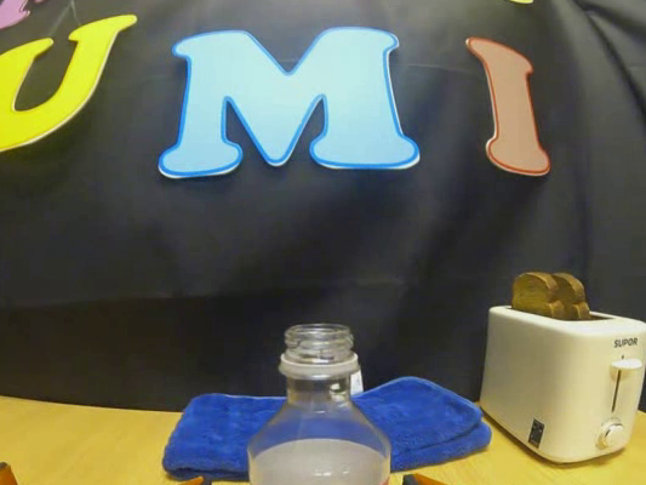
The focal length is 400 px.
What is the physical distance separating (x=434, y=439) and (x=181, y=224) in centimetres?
40.5

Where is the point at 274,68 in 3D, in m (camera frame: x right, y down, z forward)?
(-0.065, -0.295, 0.515)

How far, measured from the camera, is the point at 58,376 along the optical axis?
43.0cm

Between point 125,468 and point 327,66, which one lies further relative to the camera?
point 327,66

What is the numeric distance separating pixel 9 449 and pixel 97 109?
0.527m

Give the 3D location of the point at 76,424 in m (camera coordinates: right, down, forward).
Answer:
(-0.320, 0.249, 0.368)

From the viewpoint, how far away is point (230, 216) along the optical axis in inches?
18.61

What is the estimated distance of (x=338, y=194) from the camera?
0.494 meters

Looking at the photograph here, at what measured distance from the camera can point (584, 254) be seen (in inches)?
21.73

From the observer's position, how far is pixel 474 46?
0.586 m

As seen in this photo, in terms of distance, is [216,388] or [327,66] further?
[327,66]

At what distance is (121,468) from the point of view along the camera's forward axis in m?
0.277

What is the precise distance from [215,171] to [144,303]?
21.2 centimetres

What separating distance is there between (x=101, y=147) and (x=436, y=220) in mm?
474

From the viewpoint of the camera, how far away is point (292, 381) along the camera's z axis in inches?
5.06

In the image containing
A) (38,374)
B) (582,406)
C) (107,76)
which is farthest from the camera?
(107,76)

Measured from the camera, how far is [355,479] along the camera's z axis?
106 millimetres
